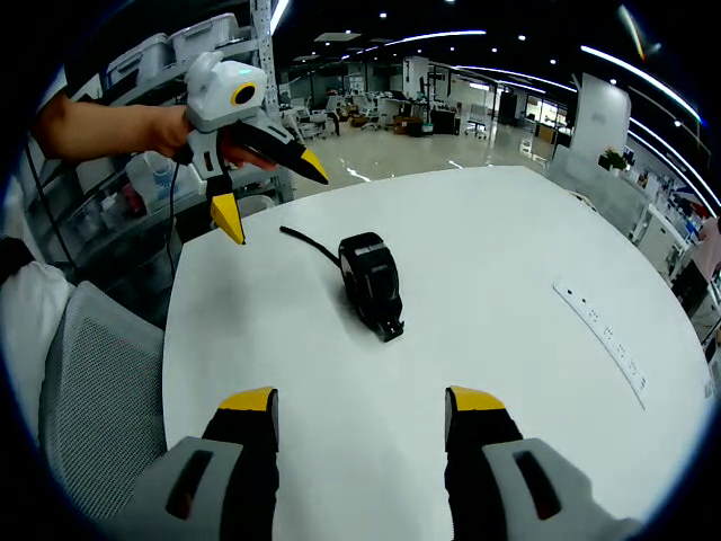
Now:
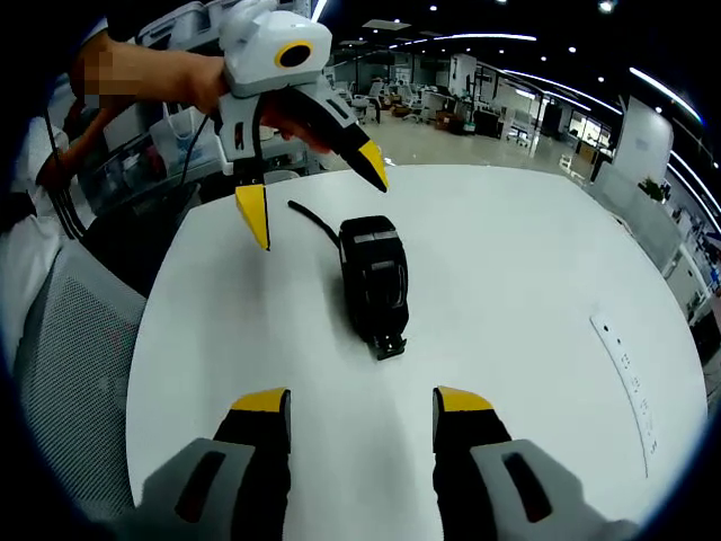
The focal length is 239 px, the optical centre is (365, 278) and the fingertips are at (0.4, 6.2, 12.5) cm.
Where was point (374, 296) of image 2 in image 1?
[376, 293]
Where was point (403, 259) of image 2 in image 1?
[393, 263]
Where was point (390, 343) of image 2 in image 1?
[392, 327]
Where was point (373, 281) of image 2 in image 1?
[374, 281]
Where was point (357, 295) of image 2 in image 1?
[362, 295]
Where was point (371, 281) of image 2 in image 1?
[372, 281]
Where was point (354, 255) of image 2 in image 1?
[356, 264]
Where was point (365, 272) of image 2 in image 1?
[367, 275]
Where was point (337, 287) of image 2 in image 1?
[339, 293]
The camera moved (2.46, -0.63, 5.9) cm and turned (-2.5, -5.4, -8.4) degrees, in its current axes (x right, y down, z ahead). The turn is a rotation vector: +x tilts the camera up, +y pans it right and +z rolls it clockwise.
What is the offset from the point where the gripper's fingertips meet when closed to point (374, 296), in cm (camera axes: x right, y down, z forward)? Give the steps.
Same point in image 1: (376, 293)
Lens distortion: small
Without the rotation = (376, 293) rotated by (2.5, 5.4, 8.4) degrees = (397, 286)
Shift in x = 397 − 374 = 23 px
Pixels from centre = 397 − 365 = 32 px
Depth = (focal length × move right − pixels from centre × move ahead) / shift = (239 × 2.46 − 32 × 5.9) / 23 = (587.94 − 188.8) / 23 = 399.14 / 23 = 17.4 cm
Right of the camera = (x − centre x) × depth / focal length = (374 − 365) × 17.4 / 239 = 0.7 cm
Down from the camera = (y − centre y) × depth / focal length = (296 − 278) × 17.4 / 239 = 1.3 cm
From the fingertips = (right, down, depth) − fingertips = (0.7, 1.3, 17.4) − (0.4, 6.2, 12.5) = (0.3, -4.9, 4.9) cm
Would the fingertips close on that exact spot? no
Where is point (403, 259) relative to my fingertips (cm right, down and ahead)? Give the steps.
Same point in image 1: (393, 263)
Lens distortion: small
Without the rotation = (393, 263) rotated by (2.5, 5.4, 8.4) degrees = (419, 258)
Shift in x = 419 − 403 = 16 px
Pixels from centre = 419 − 365 = 54 px
Depth = (focal length × move right − pixels from centre × move ahead) / shift = (239 × 2.46 − 54 × 5.9) / 16 = (587.94 − 318.6) / 16 = 269.34 / 16 = 16.8 cm
Right of the camera = (x − centre x) × depth / focal length = (403 − 365) × 16.8 / 239 = 2.7 cm
Down from the camera = (y − centre y) × depth / focal length = (259 − 278) × 16.8 / 239 = -1.3 cm
From the fingertips = (right, down, depth) − fingertips = (2.7, -1.3, 16.8) − (0.4, 6.2, 12.5) = (2.3, -7.5, 4.3) cm
Would the fingertips close on that exact spot? no
